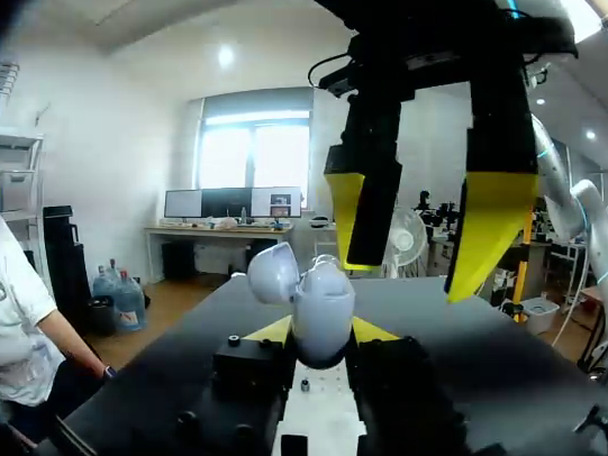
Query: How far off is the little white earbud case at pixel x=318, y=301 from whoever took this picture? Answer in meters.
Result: 0.077 m
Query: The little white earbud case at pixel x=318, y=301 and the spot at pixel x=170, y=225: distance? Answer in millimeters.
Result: 2928 mm
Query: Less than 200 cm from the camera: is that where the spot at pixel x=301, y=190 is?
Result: no
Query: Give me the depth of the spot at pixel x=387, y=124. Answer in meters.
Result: 0.089 m
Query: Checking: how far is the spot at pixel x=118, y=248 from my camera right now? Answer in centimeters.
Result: 194.5 cm
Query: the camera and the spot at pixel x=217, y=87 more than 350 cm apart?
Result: no
